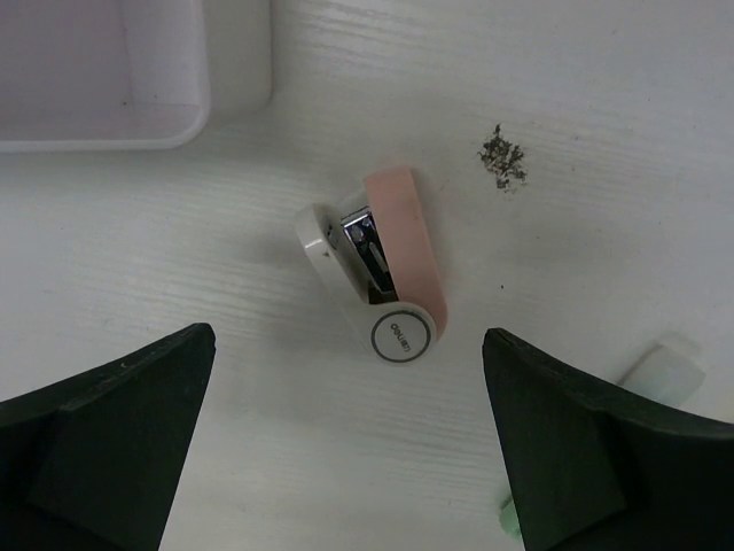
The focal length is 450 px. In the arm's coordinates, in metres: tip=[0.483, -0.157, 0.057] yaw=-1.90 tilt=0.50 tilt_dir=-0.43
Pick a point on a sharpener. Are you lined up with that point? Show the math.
Sharpener: at (379, 266)
Spot straight below the gripper: (345, 324)
Offset right in the image ≈ 0.011 m
Offset up in the image ≈ 0.020 m
Image right, in the arm's axes = (cos(yaw), sin(yaw)) = (cos(-1.90), sin(-1.90)) = (-0.323, -0.946)
Image up, in the arm's axes = (-sin(yaw), cos(yaw)) = (0.946, -0.323)
Move = offset right × image right + offset up × image up = 0.011 × (-0.323, -0.946) + 0.020 × (0.946, -0.323) = (0.015, -0.017) m
Target = tip + move = (0.483, -0.157) + (0.015, -0.017) = (0.498, -0.174) m
Length of the move = √(0.015² + (-0.017)²) = 0.023 m
Lined up (within 0.02 m)? 0.023 ≥ 0.02, so no
